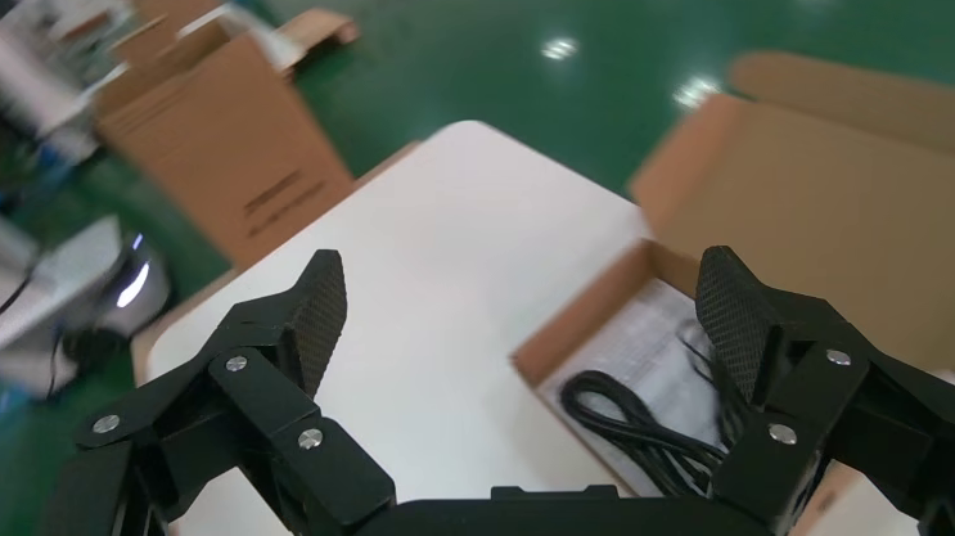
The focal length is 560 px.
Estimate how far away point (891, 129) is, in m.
0.47
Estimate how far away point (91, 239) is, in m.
2.14
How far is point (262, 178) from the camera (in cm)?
151.5
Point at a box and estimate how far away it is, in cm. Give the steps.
Location: (205, 117)
Opposite edges: (155, 182), (282, 80)
Span in the image = sqrt((282 - 155)^2 + (182 - 80)^2) = 163 px
Physical span ≈ 39.3 cm
Depth = focal length * physical span / span in the image = 560 * 39.3 / 163 = 135.0 cm
